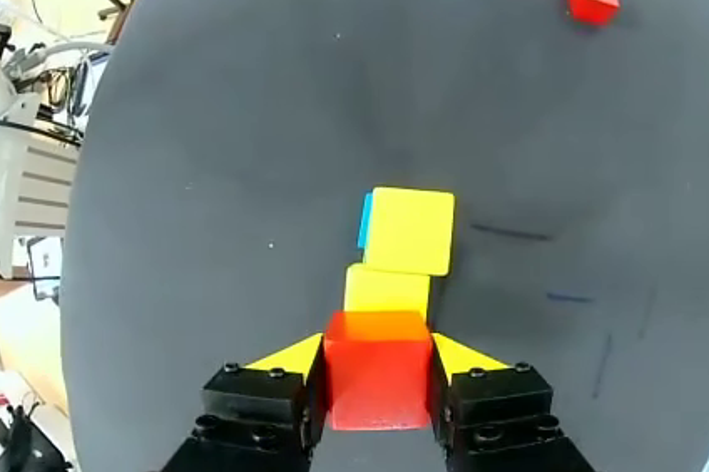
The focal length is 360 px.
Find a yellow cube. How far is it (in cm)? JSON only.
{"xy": [410, 223], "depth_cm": 12.6}
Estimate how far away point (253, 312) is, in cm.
21.2
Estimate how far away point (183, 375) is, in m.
0.21
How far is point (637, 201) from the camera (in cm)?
20.8
